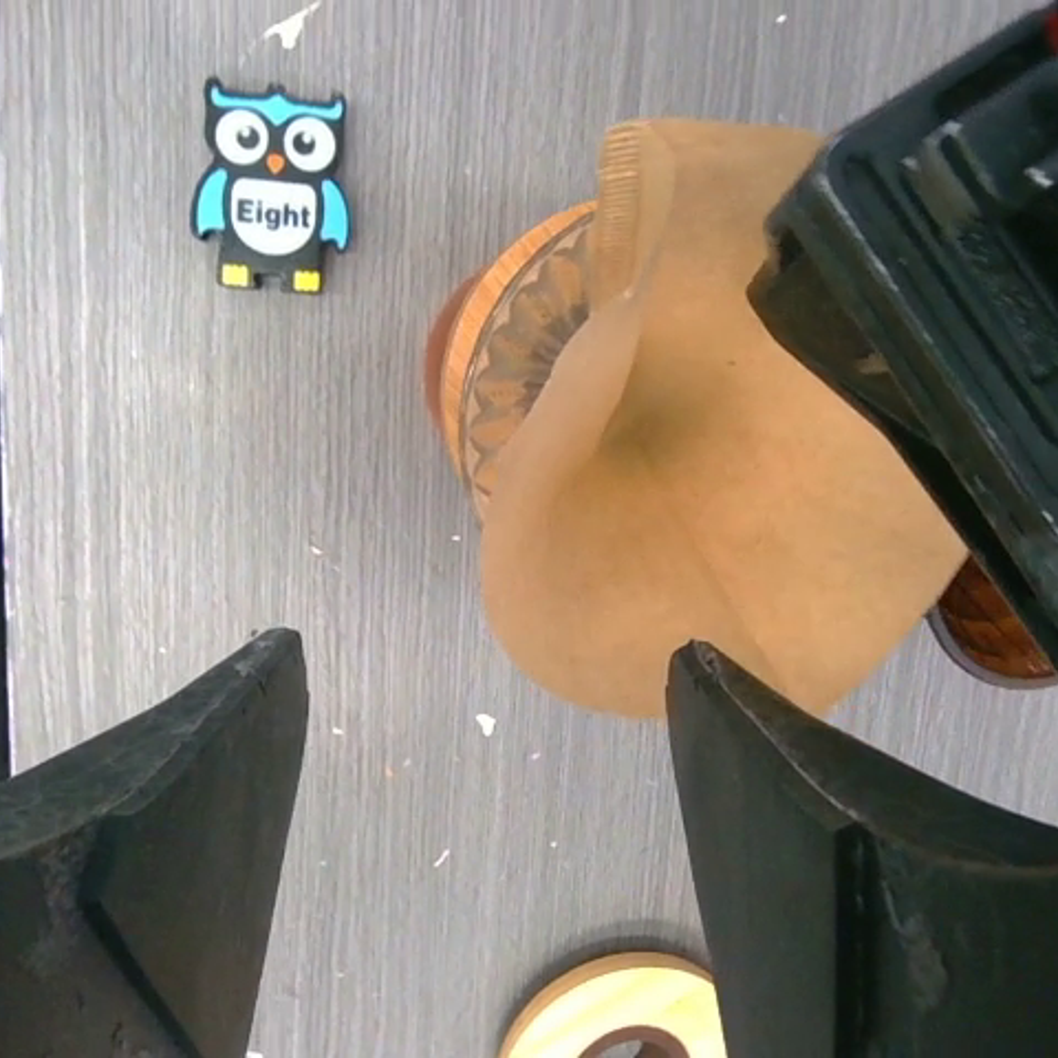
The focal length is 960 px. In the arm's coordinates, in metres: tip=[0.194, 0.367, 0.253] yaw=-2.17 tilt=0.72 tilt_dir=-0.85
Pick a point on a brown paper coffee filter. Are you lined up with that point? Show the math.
Brown paper coffee filter: at (635, 479)
Where the gripper would land if it went straight down: (367, 481)
Gap right in the image ≈ 0.055 m
Gap up in the image ≈ 0.017 m
Image right, in the arm's axes = (cos(yaw), sin(yaw)) = (cos(-2.17), sin(-2.17)) = (-0.564, -0.826)
Image up, in the arm's axes = (-sin(yaw), cos(yaw)) = (0.826, -0.564)
Move = gap right × image right + gap up × image up = 0.055 × (-0.564, -0.826) + 0.017 × (0.826, -0.564) = (-0.017, -0.055) m
Goal = tip + move = (0.194, 0.367) + (-0.017, -0.055) = (0.177, 0.312) m
Distance to move = √((-0.017)² + (-0.055)²) = 0.058 m
Lined up (within 0.02 m)? 0.058 ≥ 0.02, so no
